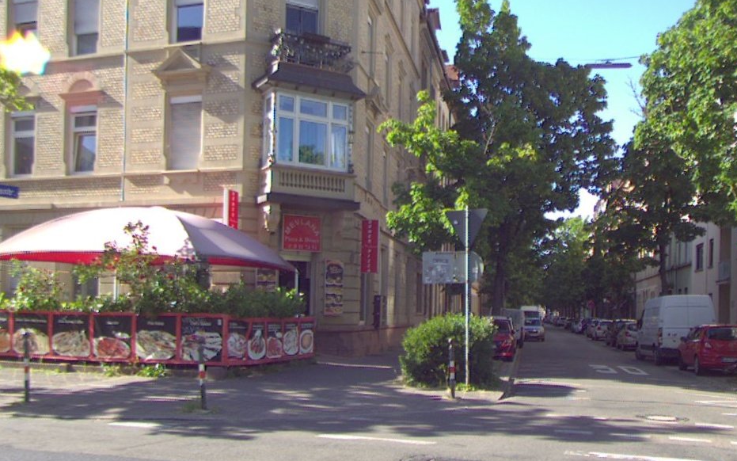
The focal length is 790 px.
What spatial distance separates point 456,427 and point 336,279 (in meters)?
13.9

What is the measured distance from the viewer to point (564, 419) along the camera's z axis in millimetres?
10744

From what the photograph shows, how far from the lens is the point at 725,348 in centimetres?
2162

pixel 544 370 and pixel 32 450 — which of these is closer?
pixel 32 450

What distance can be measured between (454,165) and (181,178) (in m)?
8.14

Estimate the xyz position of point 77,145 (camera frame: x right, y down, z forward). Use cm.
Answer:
(-916, -253, 2550)

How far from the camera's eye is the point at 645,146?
67.8ft

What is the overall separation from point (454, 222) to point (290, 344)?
5894mm

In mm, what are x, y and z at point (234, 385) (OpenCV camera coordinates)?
(-2421, 2704, 14114)

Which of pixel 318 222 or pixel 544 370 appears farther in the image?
pixel 318 222

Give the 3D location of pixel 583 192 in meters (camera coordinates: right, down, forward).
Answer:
(10.73, -1.81, 39.30)

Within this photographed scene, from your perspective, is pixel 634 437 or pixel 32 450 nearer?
pixel 32 450

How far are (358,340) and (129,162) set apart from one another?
8.56 m

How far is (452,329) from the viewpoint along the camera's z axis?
15.3 meters

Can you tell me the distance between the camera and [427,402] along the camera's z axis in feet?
41.1

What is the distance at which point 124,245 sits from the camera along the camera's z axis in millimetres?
17114

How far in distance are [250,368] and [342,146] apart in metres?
8.96

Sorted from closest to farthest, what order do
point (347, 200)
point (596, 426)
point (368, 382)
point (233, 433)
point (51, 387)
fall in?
point (233, 433)
point (596, 426)
point (51, 387)
point (368, 382)
point (347, 200)

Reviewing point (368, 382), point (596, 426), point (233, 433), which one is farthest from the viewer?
point (368, 382)

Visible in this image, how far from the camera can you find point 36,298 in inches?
811

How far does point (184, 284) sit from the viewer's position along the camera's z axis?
54.0ft

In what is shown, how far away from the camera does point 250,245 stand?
66.5ft

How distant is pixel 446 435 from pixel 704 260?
3960cm
